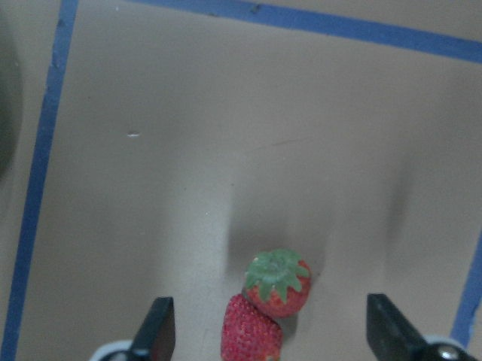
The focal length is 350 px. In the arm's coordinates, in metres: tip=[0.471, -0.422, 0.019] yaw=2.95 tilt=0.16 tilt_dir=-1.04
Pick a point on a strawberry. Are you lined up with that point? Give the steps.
Strawberry: at (251, 338)
Where the gripper would land: (268, 307)
Error right in the picture ~ -0.008 m
Error up in the picture ~ -0.013 m
Picture right, in the arm's axes = (cos(yaw), sin(yaw)) = (cos(2.95), sin(2.95)) = (-0.982, 0.190)
Picture up, in the arm's axes = (-sin(yaw), cos(yaw)) = (-0.190, -0.982)
Move = error right * picture right + error up * picture up = -0.008 * (-0.982, 0.190) + (-0.013) * (-0.190, -0.982) = (0.010, 0.011) m
Target = tip + move = (0.471, -0.422) + (0.010, 0.011) = (0.481, -0.411) m
Length of the move = sqrt(0.010**2 + 0.011**2) = 0.015 m
Lined up (within 0.02 m)? 0.015 < 0.02, so yes
